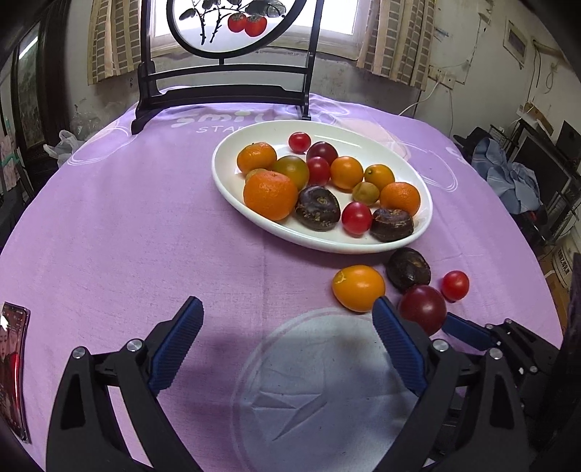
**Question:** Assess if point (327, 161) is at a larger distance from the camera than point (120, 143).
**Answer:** no

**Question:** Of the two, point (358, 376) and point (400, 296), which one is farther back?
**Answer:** point (400, 296)

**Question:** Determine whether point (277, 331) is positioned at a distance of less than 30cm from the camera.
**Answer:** yes

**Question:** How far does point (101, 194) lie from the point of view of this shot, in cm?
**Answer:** ~20.7cm

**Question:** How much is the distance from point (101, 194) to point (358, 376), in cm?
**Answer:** ~33.3cm

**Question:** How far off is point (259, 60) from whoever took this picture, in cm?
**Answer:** ~76.5cm

